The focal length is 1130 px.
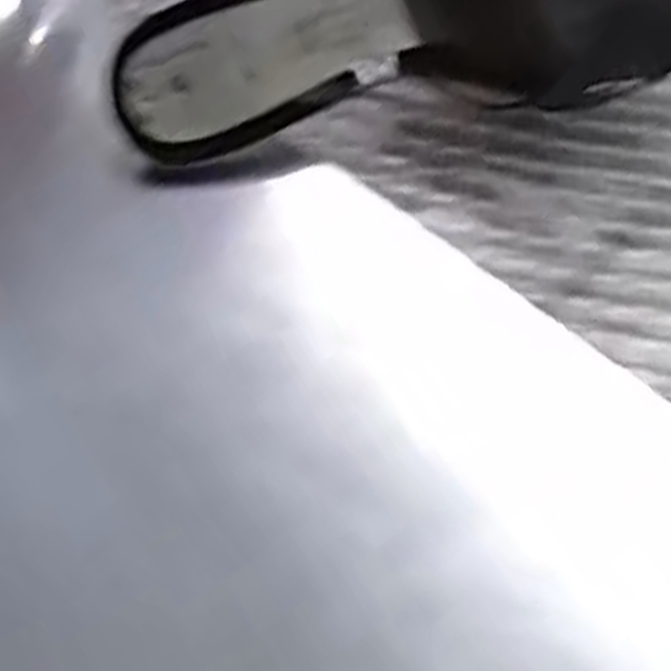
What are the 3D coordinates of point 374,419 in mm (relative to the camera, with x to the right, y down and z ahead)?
(11, 25, 334)

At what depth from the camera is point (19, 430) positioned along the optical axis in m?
0.357

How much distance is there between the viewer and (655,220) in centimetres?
40.0

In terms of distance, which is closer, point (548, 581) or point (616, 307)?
point (548, 581)

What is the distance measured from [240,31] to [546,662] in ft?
0.751

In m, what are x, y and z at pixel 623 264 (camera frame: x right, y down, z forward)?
(0.097, -0.024, 0.386)

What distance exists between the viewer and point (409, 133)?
0.433m

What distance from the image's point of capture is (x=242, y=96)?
38.9 centimetres

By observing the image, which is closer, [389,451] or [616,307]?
[389,451]

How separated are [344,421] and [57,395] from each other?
0.096 metres

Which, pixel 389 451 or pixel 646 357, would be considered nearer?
pixel 389 451

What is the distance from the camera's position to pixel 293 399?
34.3 cm

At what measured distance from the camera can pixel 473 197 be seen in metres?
0.414

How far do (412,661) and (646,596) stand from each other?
0.209ft

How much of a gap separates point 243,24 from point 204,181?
0.187ft

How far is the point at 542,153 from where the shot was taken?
42.2 centimetres

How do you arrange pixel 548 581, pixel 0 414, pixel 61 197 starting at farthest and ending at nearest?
1. pixel 61 197
2. pixel 0 414
3. pixel 548 581

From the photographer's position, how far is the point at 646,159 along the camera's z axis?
0.417 meters

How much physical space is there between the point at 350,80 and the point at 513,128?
70 mm

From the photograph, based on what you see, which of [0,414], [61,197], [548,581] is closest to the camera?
[548,581]

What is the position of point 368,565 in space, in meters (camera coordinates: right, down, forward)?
(0.009, 0.062, 0.310)

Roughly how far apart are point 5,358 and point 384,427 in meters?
0.131

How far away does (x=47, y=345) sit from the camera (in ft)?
1.226
